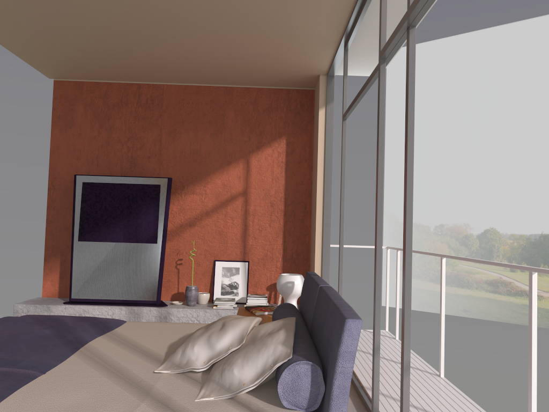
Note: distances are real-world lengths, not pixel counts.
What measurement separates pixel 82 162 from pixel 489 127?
18.8 metres

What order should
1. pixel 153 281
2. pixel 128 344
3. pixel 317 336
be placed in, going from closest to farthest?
pixel 317 336, pixel 128 344, pixel 153 281

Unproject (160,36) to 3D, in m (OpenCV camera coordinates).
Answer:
(-1.16, -1.71, 4.81)

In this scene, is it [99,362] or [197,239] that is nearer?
[99,362]

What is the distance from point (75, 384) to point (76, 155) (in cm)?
485

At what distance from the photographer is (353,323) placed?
5.62 feet

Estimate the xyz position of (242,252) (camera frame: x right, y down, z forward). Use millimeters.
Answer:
(-421, 619, 6275)

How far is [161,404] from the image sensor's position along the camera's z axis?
5.95 feet

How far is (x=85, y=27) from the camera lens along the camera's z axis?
4.64 meters

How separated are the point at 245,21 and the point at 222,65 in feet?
4.14

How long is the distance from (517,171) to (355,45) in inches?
694

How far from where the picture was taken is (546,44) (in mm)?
19458

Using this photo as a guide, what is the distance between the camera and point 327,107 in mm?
5780

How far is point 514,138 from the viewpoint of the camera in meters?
20.0

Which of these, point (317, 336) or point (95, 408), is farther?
point (317, 336)

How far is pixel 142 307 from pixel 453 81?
65.7ft

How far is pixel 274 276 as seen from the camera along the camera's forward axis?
247 inches

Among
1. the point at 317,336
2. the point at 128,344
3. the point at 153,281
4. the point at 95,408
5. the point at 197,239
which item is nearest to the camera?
the point at 95,408

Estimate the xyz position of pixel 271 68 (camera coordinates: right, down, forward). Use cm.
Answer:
(-4, -164, 568)

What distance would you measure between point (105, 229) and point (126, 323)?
9.21ft

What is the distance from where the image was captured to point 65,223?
246 inches

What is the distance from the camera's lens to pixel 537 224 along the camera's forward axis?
19281mm
